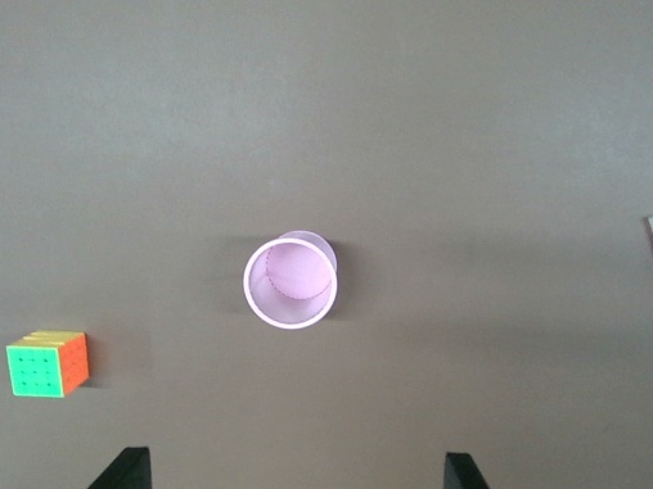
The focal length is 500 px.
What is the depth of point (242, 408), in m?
0.620
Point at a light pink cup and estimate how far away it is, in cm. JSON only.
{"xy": [289, 281], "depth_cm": 57.3}
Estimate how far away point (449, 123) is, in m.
0.531
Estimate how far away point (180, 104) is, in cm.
54.0
